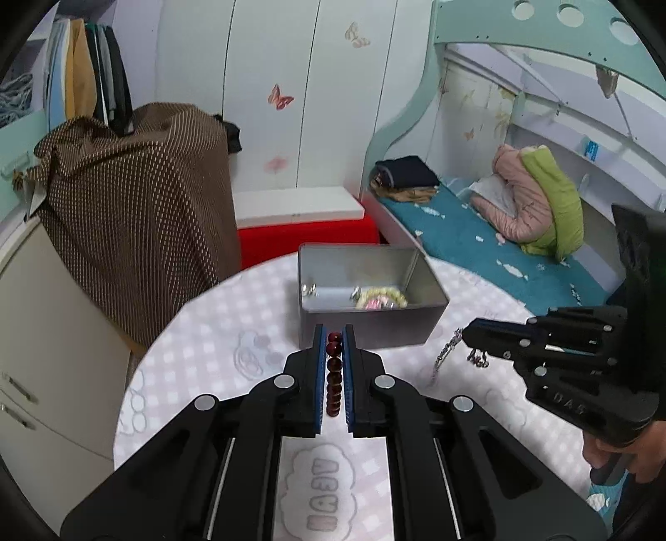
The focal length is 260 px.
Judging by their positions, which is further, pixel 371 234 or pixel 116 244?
pixel 371 234

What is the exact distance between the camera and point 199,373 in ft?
0.69

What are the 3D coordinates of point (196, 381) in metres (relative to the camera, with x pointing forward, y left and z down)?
(0.203, 0.131, 0.109)

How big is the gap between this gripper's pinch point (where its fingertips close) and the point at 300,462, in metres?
0.13

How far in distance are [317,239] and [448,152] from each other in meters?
1.06

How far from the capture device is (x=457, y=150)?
1.43 m

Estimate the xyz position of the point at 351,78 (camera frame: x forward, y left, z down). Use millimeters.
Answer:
(1014, -93, -938)

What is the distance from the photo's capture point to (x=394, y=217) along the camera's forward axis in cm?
115.3

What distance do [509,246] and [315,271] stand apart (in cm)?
118.9

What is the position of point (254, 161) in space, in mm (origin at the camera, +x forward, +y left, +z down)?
(1172, 400, -537)

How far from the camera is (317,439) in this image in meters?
0.18

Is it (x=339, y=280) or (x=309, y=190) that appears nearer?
(x=339, y=280)

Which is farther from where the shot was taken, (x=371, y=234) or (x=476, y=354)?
(x=371, y=234)

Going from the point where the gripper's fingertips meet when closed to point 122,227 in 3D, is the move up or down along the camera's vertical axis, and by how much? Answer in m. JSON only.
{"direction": "up", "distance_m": 0.131}

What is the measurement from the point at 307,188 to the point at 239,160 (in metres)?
0.40

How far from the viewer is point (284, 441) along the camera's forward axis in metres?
0.17

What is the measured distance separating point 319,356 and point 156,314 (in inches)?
29.24

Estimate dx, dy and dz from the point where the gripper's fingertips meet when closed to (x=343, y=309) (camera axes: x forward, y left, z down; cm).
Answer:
(7.9, -0.8, 0.0)

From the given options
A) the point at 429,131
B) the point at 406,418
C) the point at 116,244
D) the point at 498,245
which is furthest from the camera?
the point at 429,131

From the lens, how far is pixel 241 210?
108.2 cm

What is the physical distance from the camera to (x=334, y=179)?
1369 millimetres

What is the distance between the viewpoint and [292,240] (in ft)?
3.67

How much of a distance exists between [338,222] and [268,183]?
45.4 centimetres

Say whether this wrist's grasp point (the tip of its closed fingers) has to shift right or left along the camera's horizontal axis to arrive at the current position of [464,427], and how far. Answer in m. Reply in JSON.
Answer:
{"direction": "right", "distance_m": 0.037}

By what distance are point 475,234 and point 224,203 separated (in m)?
1.10

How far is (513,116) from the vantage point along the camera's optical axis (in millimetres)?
1298

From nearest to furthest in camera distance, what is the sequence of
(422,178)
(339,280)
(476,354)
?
(476,354) < (339,280) < (422,178)
